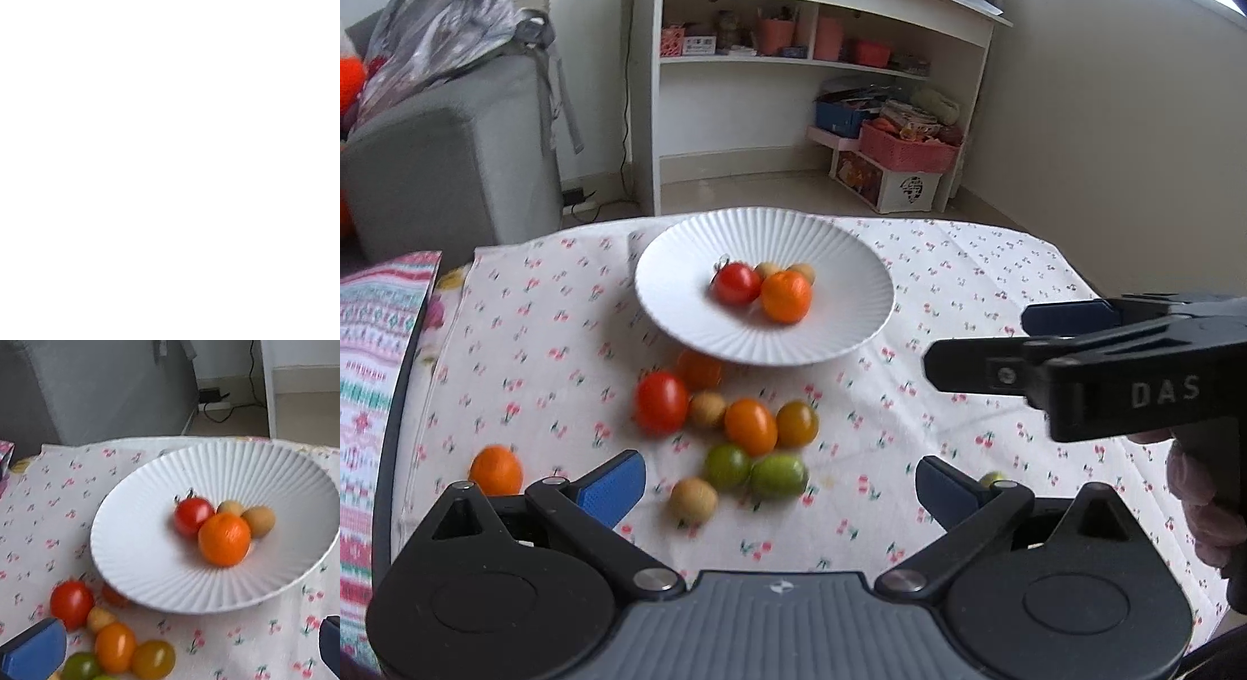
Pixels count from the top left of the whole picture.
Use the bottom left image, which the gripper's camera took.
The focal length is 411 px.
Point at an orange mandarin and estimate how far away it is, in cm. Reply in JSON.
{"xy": [224, 538], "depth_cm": 32.1}
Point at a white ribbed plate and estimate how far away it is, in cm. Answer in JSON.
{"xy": [141, 570], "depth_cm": 32.3}
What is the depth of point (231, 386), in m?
1.298
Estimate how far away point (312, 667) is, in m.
0.267
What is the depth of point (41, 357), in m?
0.488
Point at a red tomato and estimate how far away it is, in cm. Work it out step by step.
Position in the image: (193, 517)
Opposite edges: (178, 533), (203, 498)
Span in the image = √((203 − 178)² + (533 − 498)²) = 43 px
Actual span ≈ 3.8 cm
Depth = focal length × actual span ÷ span in the image = 411 × 3.8 ÷ 43 = 36.3 cm
